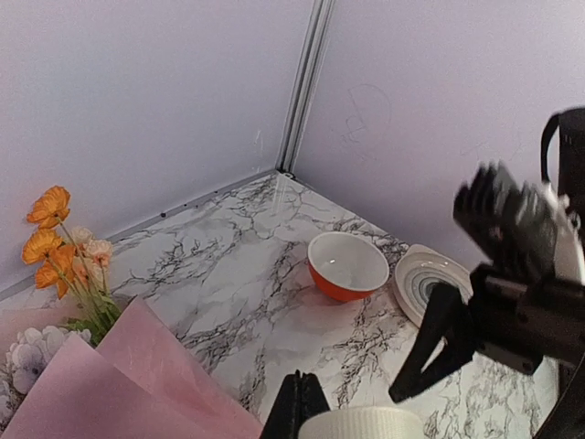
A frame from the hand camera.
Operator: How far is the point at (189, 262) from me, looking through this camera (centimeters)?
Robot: Depth: 42 cm.
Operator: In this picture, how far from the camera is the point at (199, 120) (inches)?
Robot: Approximately 19 in.
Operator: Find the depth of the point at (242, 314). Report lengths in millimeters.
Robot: Looks like 372 mm.
